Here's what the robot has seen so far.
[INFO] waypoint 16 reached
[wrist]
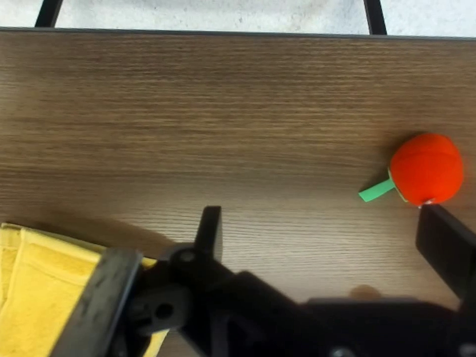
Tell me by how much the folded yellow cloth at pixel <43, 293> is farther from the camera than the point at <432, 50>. 4.4 inches
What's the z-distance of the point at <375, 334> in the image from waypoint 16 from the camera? 3.2 inches
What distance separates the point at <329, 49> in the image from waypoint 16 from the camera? 9.8 inches
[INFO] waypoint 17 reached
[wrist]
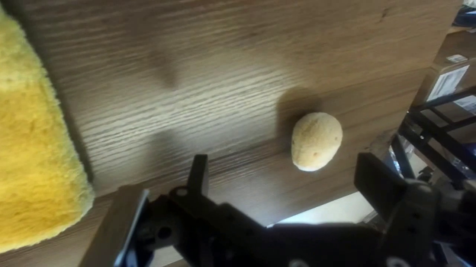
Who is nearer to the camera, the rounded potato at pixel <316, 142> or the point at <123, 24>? the point at <123, 24>
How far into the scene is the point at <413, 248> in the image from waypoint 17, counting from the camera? 3.0 inches
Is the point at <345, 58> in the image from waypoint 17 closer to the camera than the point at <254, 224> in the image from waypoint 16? yes
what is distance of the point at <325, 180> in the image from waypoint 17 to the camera 12.2 inches
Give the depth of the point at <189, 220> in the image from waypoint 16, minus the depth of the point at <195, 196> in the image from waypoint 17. 8.7 inches
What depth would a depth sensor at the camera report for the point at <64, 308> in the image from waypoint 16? 14.3 inches
